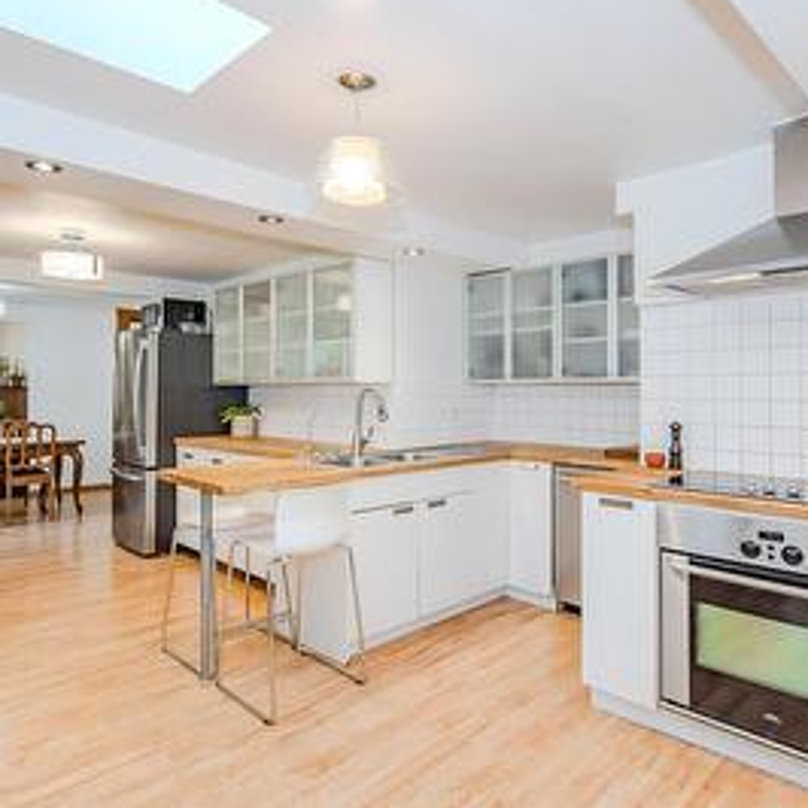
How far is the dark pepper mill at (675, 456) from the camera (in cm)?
290.2
